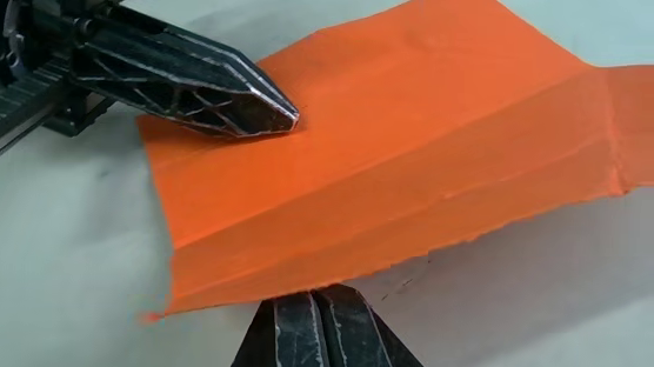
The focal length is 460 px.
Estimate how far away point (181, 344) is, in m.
0.133
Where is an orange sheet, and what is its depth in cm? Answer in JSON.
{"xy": [451, 126], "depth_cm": 13.5}
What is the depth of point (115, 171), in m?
0.177
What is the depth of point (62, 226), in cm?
16.7
